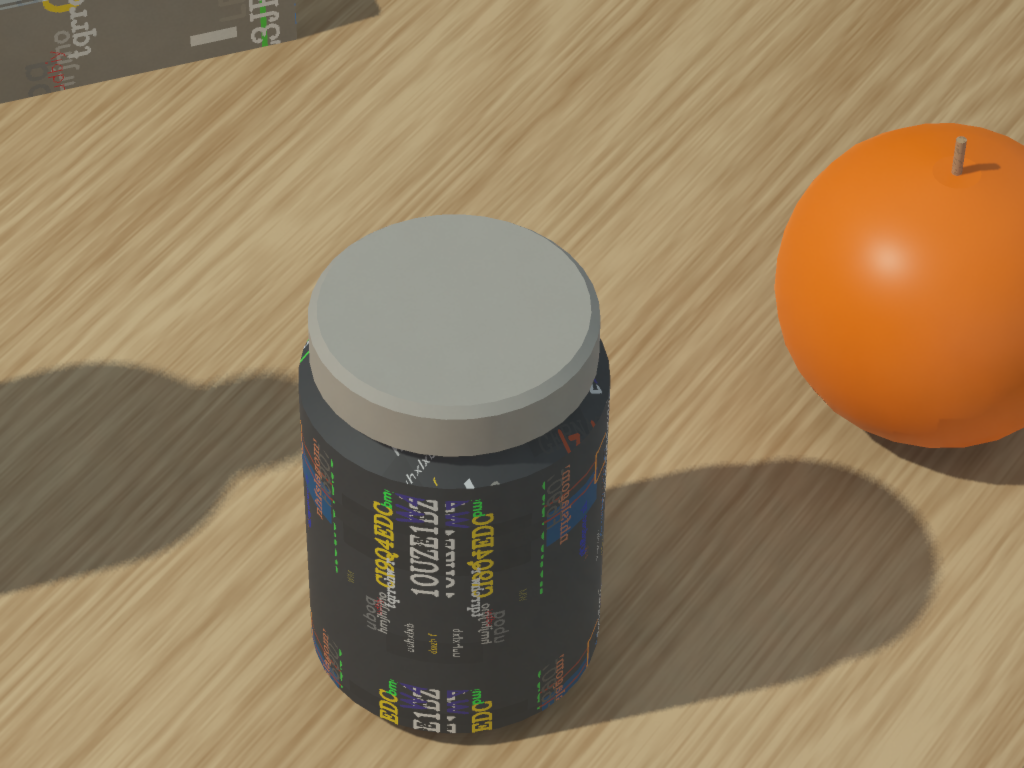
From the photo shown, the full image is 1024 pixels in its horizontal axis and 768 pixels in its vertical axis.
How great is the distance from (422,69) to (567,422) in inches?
9.61

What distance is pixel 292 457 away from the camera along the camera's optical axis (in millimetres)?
791

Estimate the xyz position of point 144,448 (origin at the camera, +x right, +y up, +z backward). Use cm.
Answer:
(-9.1, -1.6, -79.3)

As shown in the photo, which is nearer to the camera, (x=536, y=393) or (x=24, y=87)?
(x=536, y=393)

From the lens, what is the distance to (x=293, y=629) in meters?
0.752

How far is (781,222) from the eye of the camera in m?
0.853

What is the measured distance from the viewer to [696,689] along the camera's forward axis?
74.1 centimetres

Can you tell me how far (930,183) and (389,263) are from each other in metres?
0.145

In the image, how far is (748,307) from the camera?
0.830m

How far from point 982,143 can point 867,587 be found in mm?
110

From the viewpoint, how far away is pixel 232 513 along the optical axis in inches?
30.63

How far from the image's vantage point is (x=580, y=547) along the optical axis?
70.1cm

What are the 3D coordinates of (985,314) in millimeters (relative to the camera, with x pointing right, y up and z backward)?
(110, 16, -744)

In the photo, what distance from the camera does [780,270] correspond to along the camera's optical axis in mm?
777

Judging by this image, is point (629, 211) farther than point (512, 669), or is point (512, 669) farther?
point (629, 211)

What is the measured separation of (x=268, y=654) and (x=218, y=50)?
0.218 metres

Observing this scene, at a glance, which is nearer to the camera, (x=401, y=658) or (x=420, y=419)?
(x=420, y=419)
